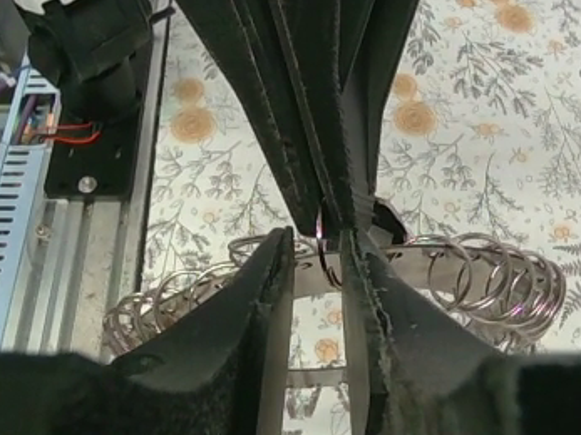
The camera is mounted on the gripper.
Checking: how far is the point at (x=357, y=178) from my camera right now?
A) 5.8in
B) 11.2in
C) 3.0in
A)

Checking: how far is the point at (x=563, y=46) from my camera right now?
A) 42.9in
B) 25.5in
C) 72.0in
B)

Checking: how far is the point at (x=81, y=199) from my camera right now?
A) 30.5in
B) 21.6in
B)

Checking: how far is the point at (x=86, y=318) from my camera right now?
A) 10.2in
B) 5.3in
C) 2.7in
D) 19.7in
D)

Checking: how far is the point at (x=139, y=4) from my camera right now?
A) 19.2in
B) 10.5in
A)

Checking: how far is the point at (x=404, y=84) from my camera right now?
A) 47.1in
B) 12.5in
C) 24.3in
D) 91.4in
C)

